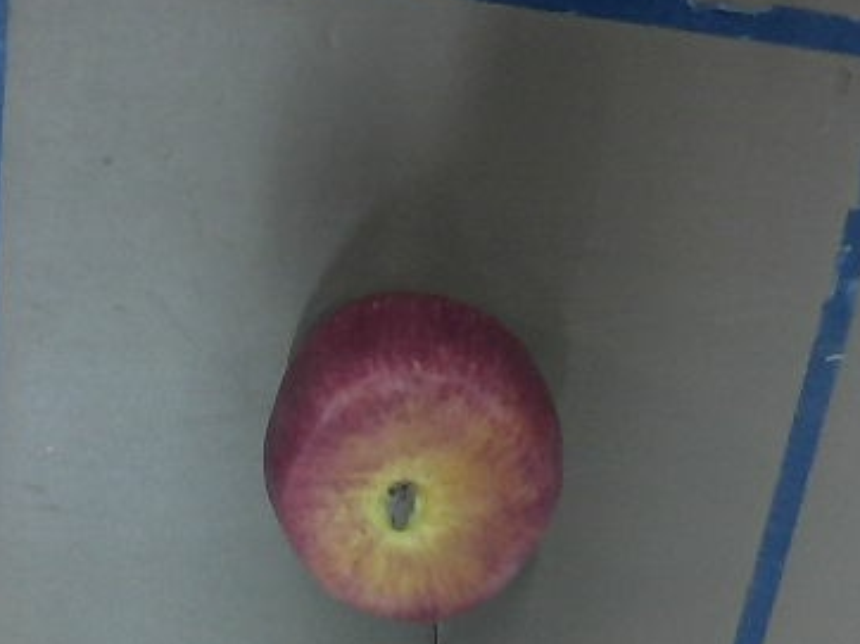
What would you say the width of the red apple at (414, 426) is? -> 7.1 cm
